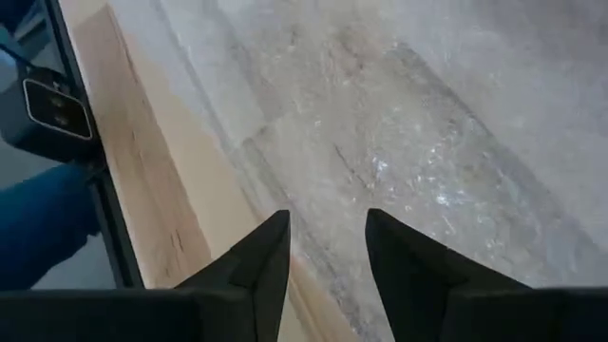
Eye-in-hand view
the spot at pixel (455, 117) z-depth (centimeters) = 18
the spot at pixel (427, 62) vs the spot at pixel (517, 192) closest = spot at pixel (517, 192)
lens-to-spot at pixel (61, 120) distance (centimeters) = 22
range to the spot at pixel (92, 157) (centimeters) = 24
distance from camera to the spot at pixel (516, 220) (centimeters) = 15
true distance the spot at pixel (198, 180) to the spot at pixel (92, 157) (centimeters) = 10
